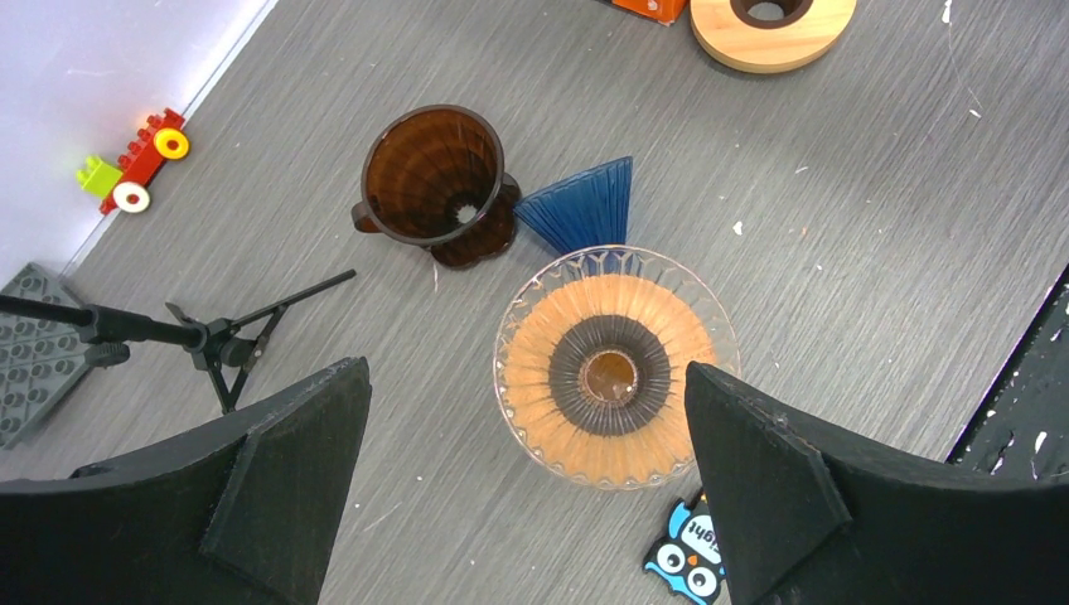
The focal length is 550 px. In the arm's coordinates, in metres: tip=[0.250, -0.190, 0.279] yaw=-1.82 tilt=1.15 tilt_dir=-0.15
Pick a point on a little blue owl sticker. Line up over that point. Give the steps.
Little blue owl sticker: pixel (685, 553)
Where the gripper would land: (584, 406)
Offset right in the picture ≈ 0.047 m
Offset up in the picture ≈ -0.086 m
Picture right, in the arm's axes = (cos(yaw), sin(yaw)) = (cos(-1.82), sin(-1.82)) = (-0.247, -0.969)
Picture up, in the arm's axes = (-sin(yaw), cos(yaw)) = (0.969, -0.247)
Move = offset right * picture right + offset up * picture up = 0.047 * (-0.247, -0.969) + (-0.086) * (0.969, -0.247) = (-0.095, -0.024) m
New position = tip + move = (0.250, -0.190) + (-0.095, -0.024) = (0.155, -0.214) m
Length of the move = sqrt((-0.095)^2 + (-0.024)^2) = 0.098 m
Already lined up (within 0.02 m)? 0.098 >= 0.02, so no
